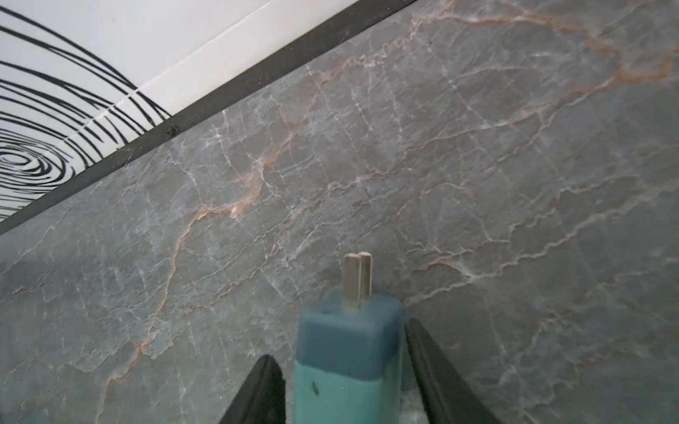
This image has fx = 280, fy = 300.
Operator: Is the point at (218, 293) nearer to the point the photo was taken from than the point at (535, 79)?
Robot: Nope.
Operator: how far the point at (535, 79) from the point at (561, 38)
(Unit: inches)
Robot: 0.7 inches.
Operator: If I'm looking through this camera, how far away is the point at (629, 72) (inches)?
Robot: 3.8 inches.
